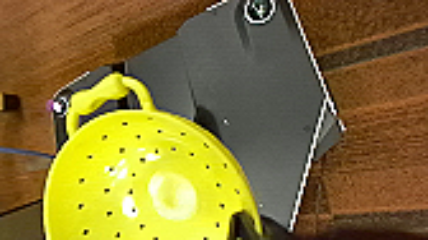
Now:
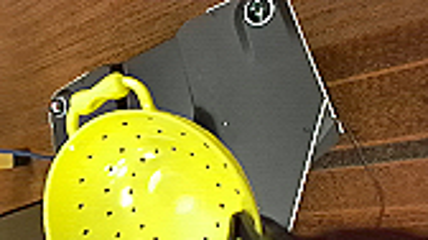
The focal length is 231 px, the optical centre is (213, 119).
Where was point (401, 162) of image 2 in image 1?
[367, 62]
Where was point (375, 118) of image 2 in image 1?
[343, 23]
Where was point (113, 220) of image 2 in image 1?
moved
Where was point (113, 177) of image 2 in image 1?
moved
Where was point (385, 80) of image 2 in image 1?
out of view
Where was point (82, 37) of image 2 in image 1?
out of view
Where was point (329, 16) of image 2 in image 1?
out of view
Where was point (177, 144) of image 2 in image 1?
moved
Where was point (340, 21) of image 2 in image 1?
out of view
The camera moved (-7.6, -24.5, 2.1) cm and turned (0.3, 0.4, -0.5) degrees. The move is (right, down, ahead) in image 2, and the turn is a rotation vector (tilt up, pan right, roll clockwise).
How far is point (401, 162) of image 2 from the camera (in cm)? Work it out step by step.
In image 1: (367, 62)
Lens distortion: small
Corrected for the turn = (367, 62) rotated by (-0.3, -0.4, 0.5) degrees = (365, 65)
Parallax in y = 65 − 162 = -97 px
Pixels from centre = 65 − 119 = -54 px
Depth = (focal length × move down − pixels from centre × move ahead) ÷ parallax = (231 × (-24.5) − (-54) × 2.1) ÷ (-97) = (-5659.5 − (-113.4)) ÷ (-97) = -5546.1 ÷ (-97) = 57.2 cm
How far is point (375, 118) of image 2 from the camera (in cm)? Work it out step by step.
In image 1: (343, 23)
Lens distortion: small
Corrected for the turn = (343, 23) rotated by (-0.3, -0.4, 0.5) degrees = (341, 26)
Parallax in y = 26 − 118 = -92 px
Pixels from centre = 26 − 119 = -93 px
Depth = (focal length × move down − pixels from centre × move ahead) ÷ parallax = (231 × (-24.5) − (-93) × 2.1) ÷ (-92) = (-5659.5 − (-195.3)) ÷ (-92) = -5464.2 ÷ (-92) = 59.4 cm
